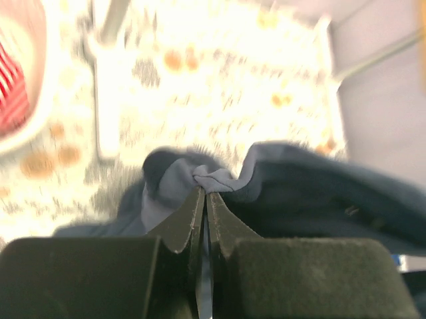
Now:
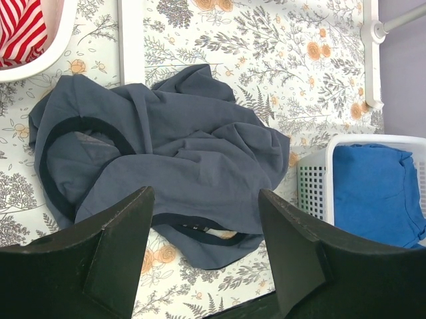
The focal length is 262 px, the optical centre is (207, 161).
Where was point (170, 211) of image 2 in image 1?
hidden
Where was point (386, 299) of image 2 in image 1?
on the gripper
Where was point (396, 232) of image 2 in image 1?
hidden
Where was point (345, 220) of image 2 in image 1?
hidden
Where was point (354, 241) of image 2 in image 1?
on the gripper
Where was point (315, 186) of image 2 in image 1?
hidden
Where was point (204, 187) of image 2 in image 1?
hidden
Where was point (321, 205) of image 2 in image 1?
hidden
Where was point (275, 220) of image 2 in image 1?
on the gripper
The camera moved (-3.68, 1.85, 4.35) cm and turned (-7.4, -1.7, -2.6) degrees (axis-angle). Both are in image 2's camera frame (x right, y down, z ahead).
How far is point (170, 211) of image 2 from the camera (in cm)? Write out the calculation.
Same point in image 1: hidden, so can't triangulate
Depth by eye: about 34.2 cm
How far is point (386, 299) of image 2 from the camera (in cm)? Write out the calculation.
Same point in image 1: it moves with the camera, so can't triangulate
Depth by eye: about 4.9 cm
